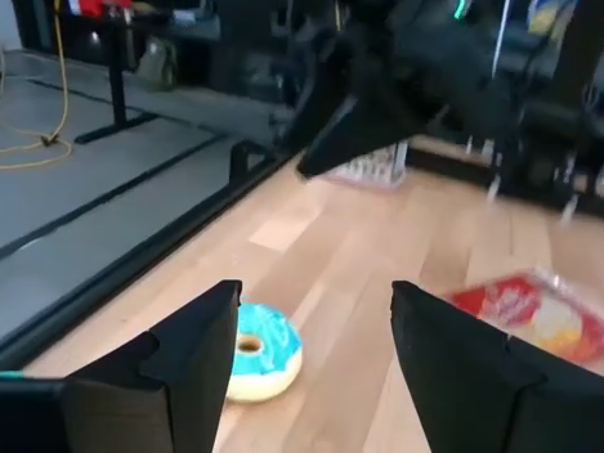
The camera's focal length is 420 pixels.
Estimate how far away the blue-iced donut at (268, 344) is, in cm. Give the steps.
Real size ≈ 7.3 cm
Edge pixels: (261, 400), (273, 309)
Apparent size = sqrt((273 - 261)^2 + (400 - 309)^2) = 92 px
Distance from the camera = focal length * real size / apparent size = 420 * 7.3 / 92 = 33.3 cm
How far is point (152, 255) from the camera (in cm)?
41.8
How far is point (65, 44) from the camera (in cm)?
394.5
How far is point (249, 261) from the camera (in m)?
0.444
